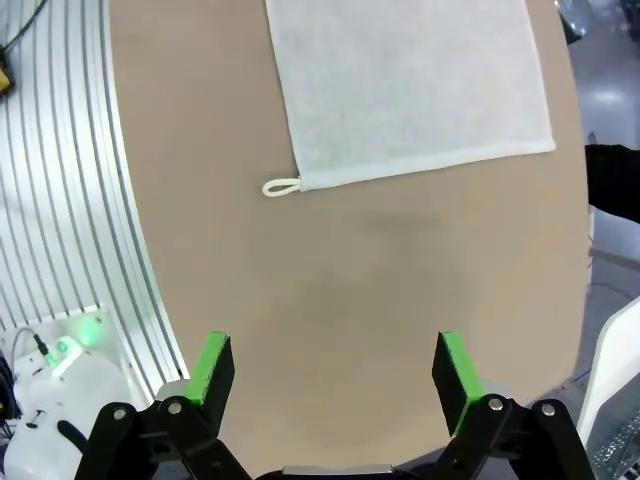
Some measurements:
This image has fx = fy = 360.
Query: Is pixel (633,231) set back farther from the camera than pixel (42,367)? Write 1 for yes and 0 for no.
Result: 1
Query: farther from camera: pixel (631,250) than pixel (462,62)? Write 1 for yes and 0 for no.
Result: 1
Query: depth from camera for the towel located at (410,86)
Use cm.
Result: 35.9
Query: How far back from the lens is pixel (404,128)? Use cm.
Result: 36.6
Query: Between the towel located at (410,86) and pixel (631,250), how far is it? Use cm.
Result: 199.8
